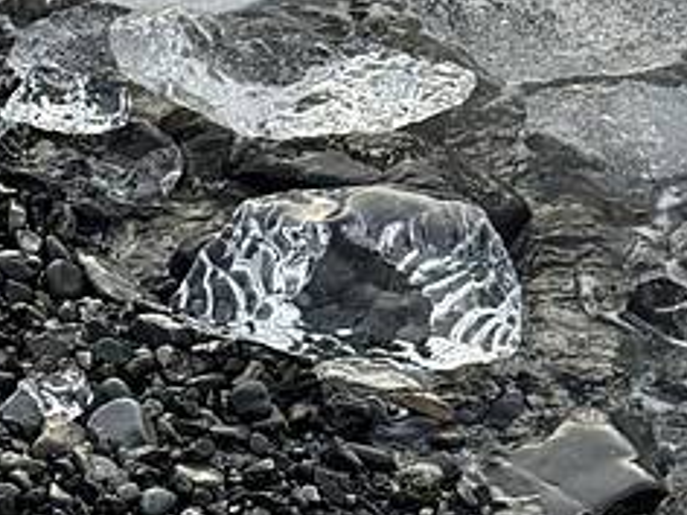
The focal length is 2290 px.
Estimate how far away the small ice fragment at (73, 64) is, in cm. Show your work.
Edges: (0, 112), (130, 112)
Actual span ≈ 22.6 cm
Span in the image = 130 − 0 = 130 px
Depth = focal length × actual span ÷ span in the image = 2290 × 22.6 ÷ 130 = 398.1 cm
